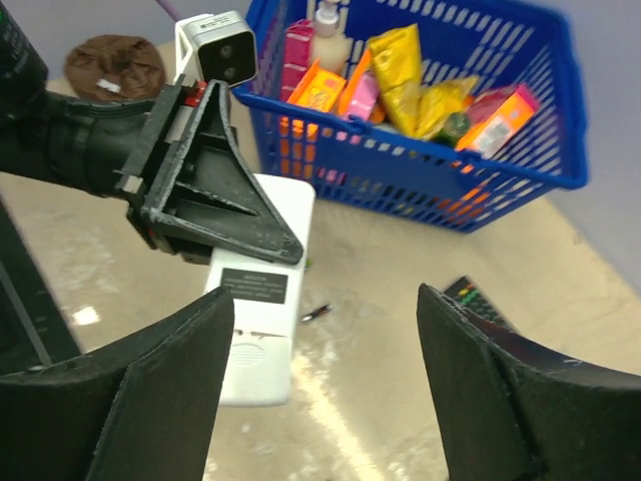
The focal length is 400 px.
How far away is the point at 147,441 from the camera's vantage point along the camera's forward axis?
0.079 metres

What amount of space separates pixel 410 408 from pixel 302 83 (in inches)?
16.68

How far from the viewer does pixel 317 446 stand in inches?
18.12

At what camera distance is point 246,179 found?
0.233 metres

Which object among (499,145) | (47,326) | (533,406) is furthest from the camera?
(499,145)

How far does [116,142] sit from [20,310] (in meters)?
0.372

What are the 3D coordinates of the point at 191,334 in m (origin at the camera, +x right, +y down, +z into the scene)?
(-0.036, 0.023, 0.103)

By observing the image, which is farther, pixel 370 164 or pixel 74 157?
pixel 370 164

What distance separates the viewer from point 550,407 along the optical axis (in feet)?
0.197

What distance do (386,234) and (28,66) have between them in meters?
0.461

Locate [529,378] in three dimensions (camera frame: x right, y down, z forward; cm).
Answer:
(3.4, 2.2, 6.7)

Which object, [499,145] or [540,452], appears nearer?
[540,452]

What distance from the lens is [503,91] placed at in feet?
1.744

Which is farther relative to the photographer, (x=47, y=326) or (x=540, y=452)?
(x=47, y=326)

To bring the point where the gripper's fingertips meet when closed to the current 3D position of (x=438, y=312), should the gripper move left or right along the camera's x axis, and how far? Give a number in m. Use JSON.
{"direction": "right", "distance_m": 0.035}

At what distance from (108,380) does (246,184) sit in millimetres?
178

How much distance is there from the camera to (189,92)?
0.237 meters

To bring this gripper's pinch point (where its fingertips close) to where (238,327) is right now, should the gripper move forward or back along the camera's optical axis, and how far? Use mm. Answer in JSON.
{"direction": "forward", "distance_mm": 59}

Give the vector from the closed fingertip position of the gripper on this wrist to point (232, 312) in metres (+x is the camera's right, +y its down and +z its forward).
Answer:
(-0.035, 0.007, 0.000)

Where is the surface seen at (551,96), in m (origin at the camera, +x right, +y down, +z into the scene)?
(0.287, -0.193, 0.502)

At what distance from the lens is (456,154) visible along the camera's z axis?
1.337ft

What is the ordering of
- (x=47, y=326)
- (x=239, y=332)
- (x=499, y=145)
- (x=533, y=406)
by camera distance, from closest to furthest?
(x=533, y=406)
(x=239, y=332)
(x=47, y=326)
(x=499, y=145)

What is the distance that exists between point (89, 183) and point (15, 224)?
0.373 metres

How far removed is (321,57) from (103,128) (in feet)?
1.244

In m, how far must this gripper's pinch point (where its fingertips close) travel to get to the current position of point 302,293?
0.384

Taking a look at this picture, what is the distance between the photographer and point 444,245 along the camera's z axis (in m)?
0.595

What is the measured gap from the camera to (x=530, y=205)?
25.73 inches
